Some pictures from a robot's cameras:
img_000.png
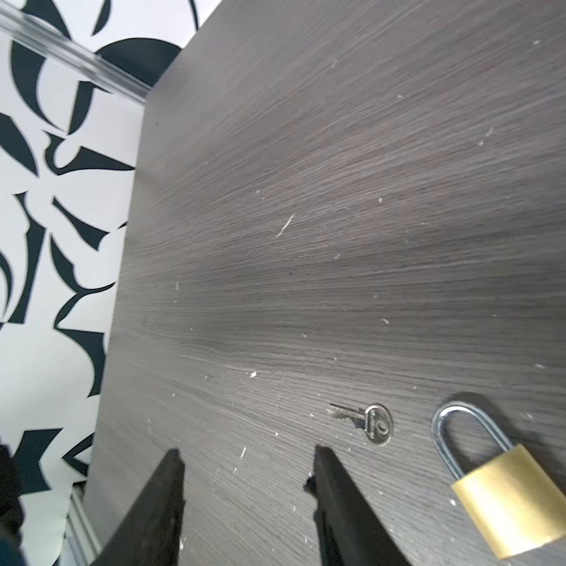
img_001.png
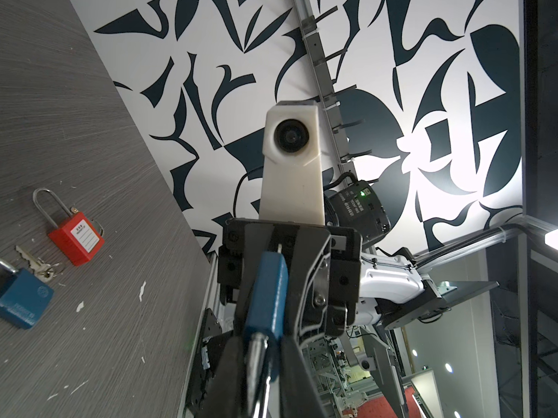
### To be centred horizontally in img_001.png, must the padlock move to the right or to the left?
right

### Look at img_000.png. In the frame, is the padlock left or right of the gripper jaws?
right

